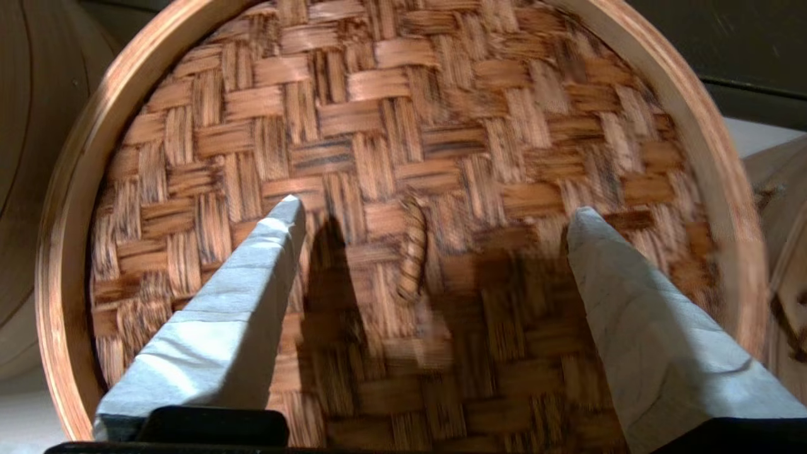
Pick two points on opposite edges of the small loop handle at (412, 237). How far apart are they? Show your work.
Real span ≈ 4.0 cm
Edges: (409, 305), (415, 198)
Span in the image = √((415 − 409)² + (305 − 198)²) = 107 px
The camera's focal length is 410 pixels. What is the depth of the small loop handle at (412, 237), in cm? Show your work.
Distance = focal length × real span ÷ span in the image = 410 × 4.0 ÷ 107 = 15.3 cm
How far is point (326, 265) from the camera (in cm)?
15.3
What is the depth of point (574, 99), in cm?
16.7
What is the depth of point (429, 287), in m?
0.15
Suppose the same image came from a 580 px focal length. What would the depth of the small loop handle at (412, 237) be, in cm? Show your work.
Distance = focal length × real span ÷ span in the image = 580 × 4.0 ÷ 107 = 21.7 cm
